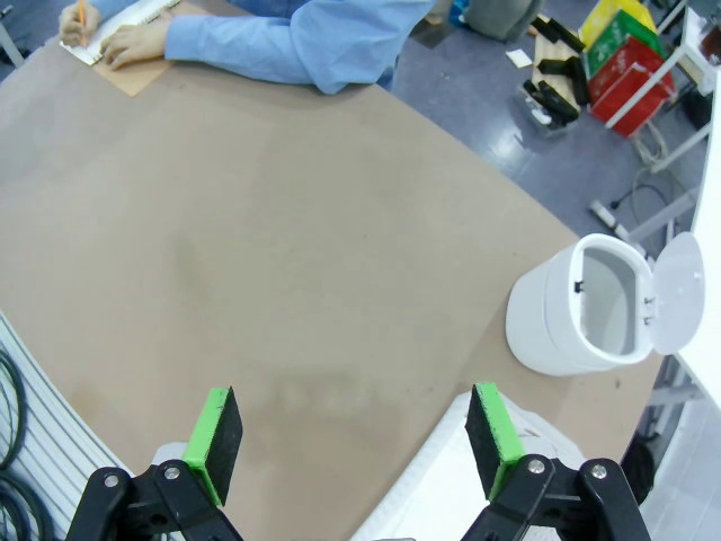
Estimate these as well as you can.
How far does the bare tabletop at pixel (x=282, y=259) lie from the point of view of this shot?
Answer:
About 46.8 centimeters.
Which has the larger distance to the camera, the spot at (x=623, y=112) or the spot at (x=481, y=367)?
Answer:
The spot at (x=623, y=112) sits farther back.
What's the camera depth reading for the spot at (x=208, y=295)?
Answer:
It's about 44.4 centimeters away.
